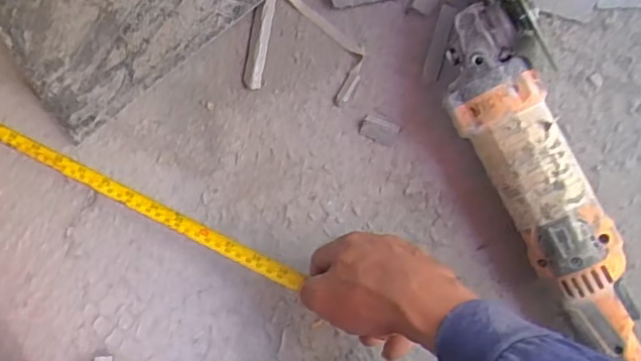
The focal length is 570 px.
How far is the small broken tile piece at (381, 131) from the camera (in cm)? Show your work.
Edge pixels: (362, 121), (396, 138)
True size ≈ 3.5 cm
Size in pixels = √((396 − 362)² + (138 − 121)²) = 38 px
Distance from the camera = focal length × true size ÷ size in pixels = 570 × 3.5 ÷ 38 = 52.5 cm
